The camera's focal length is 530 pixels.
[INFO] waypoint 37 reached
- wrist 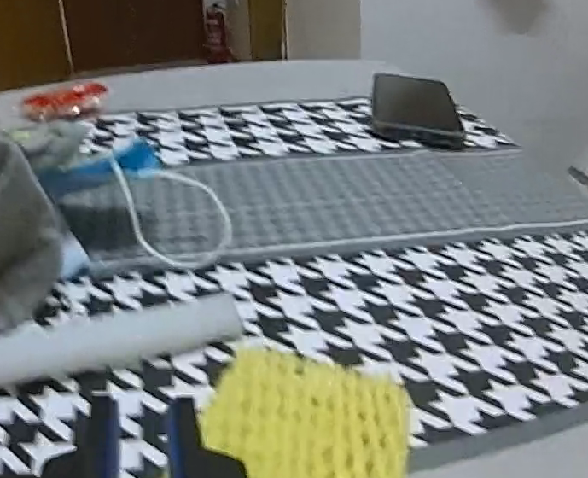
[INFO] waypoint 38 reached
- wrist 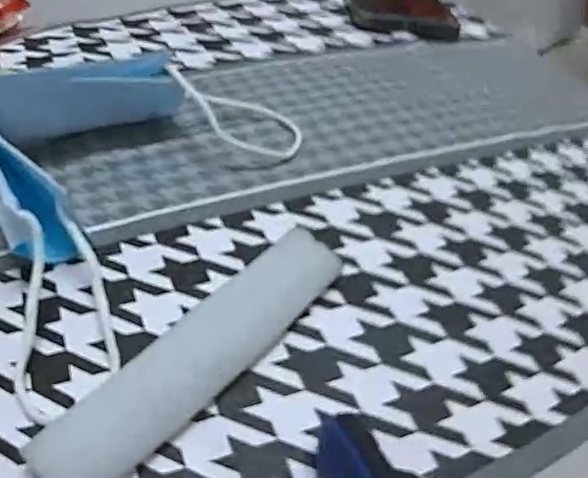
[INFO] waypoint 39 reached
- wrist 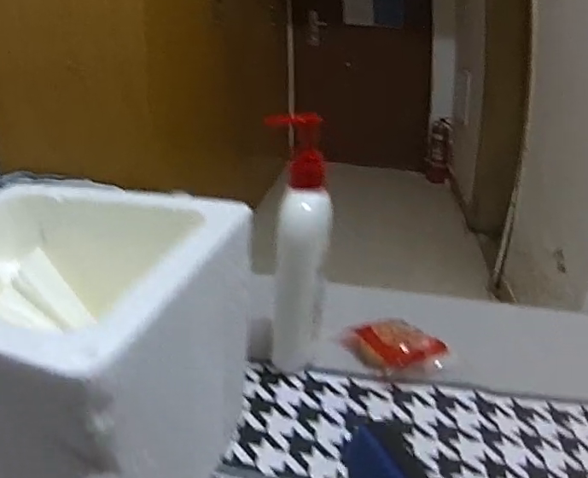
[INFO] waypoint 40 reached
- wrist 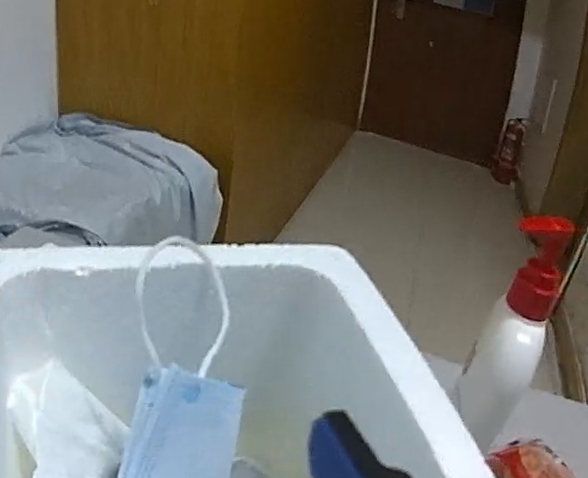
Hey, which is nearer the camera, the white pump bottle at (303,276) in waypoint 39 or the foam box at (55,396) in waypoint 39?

It looks like the foam box is nearer.

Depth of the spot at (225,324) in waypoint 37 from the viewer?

Roughly 20.4 cm.

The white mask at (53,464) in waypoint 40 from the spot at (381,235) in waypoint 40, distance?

That's roughly 228.7 cm.

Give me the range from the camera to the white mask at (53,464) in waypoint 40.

Looks like 19.0 cm.

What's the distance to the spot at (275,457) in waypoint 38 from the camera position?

About 12.4 cm from the camera.

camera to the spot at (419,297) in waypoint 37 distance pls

The spot at (419,297) in waypoint 37 sits about 23.8 cm away.

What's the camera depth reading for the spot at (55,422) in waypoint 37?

That's 16.3 cm.

